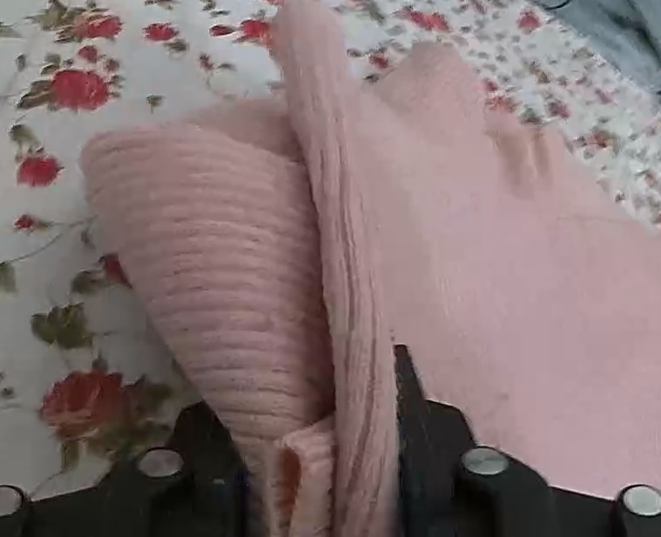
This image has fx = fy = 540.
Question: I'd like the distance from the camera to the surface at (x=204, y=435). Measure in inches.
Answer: 3.5

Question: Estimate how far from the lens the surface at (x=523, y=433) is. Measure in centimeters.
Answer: 17.9

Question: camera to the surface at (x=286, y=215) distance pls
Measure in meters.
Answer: 0.106

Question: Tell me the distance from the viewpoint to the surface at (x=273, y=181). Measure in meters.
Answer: 0.109

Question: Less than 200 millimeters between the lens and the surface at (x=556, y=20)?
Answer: No

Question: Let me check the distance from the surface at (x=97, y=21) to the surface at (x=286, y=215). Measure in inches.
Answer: 5.6

